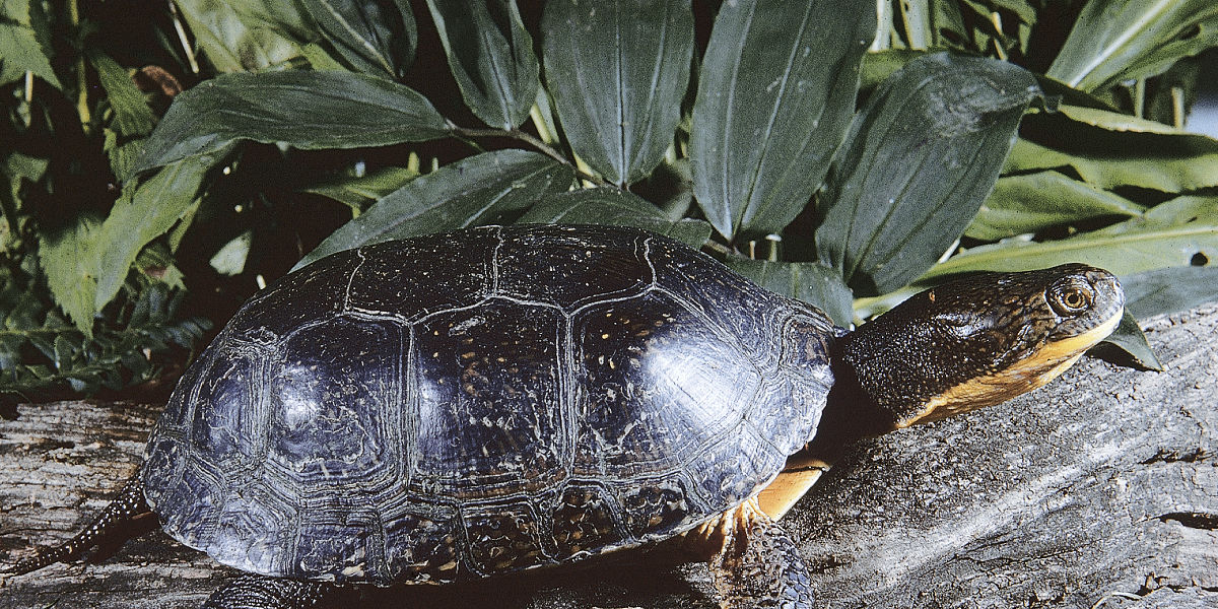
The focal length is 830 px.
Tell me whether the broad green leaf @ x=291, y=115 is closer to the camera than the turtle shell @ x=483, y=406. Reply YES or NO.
NO
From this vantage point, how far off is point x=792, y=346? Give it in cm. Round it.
25 centimetres
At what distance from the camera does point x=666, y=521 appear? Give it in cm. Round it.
23 centimetres
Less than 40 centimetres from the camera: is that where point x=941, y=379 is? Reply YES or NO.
YES
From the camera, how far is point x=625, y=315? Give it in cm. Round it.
24 centimetres
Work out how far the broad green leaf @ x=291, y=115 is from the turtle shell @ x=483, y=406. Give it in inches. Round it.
5 inches
